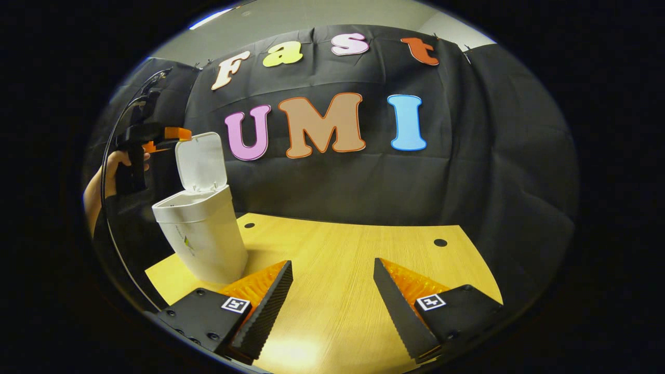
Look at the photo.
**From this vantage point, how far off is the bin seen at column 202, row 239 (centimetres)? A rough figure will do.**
Somewhere near 30 cm.

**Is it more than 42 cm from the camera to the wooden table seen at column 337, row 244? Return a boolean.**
True

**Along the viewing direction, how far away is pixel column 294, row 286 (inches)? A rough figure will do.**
Maybe 15 in.

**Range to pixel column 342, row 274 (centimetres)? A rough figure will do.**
It's 43 cm away.

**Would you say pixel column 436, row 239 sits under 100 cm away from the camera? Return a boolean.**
True

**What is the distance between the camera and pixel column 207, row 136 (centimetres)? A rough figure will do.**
Around 38 cm.

